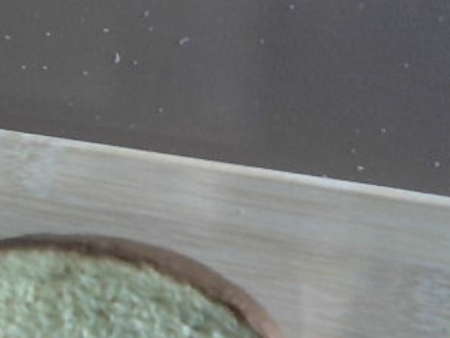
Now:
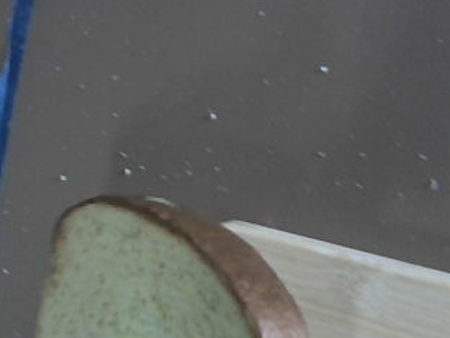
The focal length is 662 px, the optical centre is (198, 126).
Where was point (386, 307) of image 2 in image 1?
[58, 185]
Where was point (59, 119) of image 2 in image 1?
out of view
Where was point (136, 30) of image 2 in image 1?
out of view
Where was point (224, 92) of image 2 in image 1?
out of view
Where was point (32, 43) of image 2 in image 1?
out of view
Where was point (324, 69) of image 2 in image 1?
out of view
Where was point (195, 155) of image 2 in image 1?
out of view
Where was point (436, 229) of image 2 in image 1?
[122, 107]
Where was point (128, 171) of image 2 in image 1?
out of view
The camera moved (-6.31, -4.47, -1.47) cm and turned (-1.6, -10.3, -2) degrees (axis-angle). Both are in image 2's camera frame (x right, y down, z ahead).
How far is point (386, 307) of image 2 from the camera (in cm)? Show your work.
Same point in image 1: (58, 185)
Lens distortion: small
Corrected for the turn = (58, 185) rotated by (1.6, 10.3, 2) degrees = (178, 163)
Shift in x = 178 - 386 = -208 px
Pixels from centre = 178 - 198 = -20 px
Depth = (focal length * move right - pixels from centre * move ahead) / shift = (662 * (-6.31) - (-20) * (-1.47)) / (-208) = (-4177.22 - 29.4) / (-208) = -4206.62 / (-208) = 20.2 cm
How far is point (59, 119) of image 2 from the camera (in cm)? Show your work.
Same point in image 1: out of view, so can't triangulate
Estimated depth ≈ 27.4 cm
